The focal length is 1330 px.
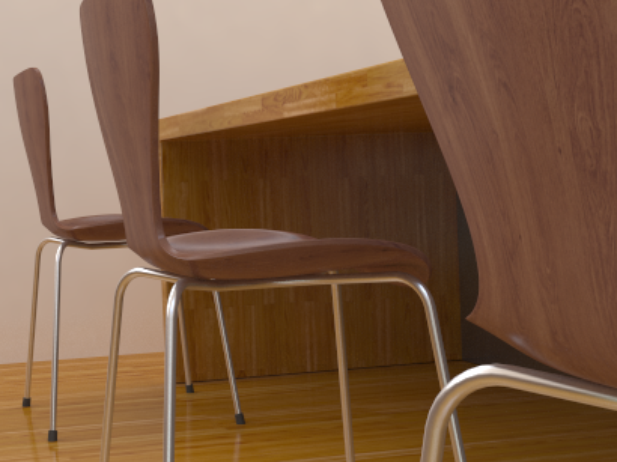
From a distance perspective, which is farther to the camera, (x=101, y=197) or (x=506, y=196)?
(x=101, y=197)

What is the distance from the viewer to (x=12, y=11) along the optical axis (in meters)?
3.47

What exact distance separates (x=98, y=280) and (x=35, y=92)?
120 cm

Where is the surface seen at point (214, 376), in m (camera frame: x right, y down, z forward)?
(-0.22, 0.34, 3.08)

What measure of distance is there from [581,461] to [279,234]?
2.27ft

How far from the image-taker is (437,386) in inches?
114

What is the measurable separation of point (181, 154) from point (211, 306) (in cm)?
36

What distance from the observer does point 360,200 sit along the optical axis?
3.18 meters

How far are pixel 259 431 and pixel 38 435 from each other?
0.42 metres

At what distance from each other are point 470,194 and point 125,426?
1.94 m

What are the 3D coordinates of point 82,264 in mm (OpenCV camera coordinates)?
(-609, 89, 3551)

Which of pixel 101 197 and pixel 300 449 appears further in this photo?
pixel 101 197

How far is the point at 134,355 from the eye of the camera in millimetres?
3563

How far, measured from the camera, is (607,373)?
0.62 m

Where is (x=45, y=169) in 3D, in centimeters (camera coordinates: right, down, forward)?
(-49, -12, 249)

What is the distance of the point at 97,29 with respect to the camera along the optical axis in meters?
1.49

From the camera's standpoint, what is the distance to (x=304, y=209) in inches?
123

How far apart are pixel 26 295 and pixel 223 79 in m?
0.80

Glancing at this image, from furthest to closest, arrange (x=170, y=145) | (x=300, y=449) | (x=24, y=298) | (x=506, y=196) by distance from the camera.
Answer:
(x=24, y=298) > (x=170, y=145) > (x=300, y=449) > (x=506, y=196)

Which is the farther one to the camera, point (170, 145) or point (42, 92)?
point (170, 145)

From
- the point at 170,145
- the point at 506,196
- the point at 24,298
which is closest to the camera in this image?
the point at 506,196

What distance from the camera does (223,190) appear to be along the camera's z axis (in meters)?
3.07

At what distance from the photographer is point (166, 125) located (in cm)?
294
